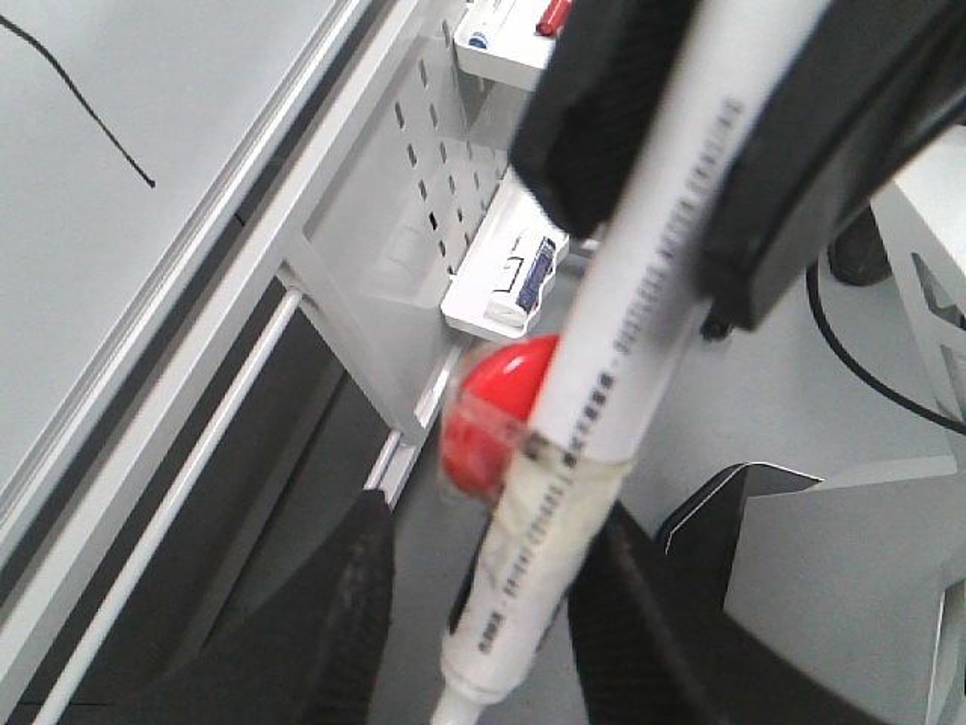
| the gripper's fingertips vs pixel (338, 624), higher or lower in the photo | Higher |
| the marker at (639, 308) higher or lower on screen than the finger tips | Higher |
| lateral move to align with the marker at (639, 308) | Right 16 millimetres |
